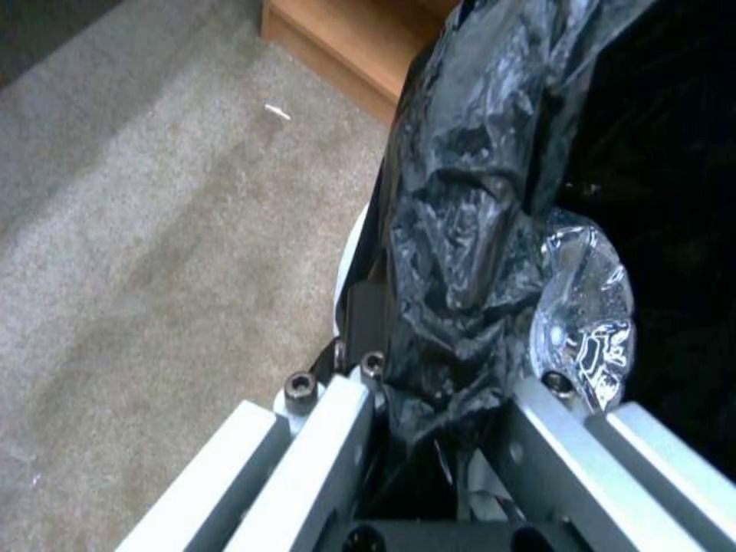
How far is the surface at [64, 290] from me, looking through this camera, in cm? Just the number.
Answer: 47.9
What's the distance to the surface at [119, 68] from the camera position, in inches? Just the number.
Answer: 24.8
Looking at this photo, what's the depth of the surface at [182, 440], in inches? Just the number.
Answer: 18.1
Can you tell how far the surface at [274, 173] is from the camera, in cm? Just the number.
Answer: 65.2
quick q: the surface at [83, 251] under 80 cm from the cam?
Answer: yes
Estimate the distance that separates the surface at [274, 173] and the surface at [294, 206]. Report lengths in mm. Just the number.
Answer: 60
